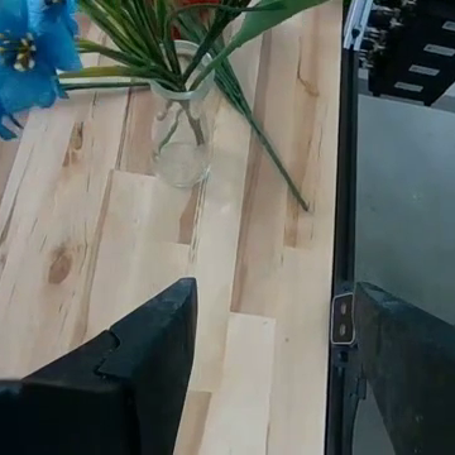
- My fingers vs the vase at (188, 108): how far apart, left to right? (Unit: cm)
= left 5.1
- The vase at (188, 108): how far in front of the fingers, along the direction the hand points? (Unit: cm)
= 21.3
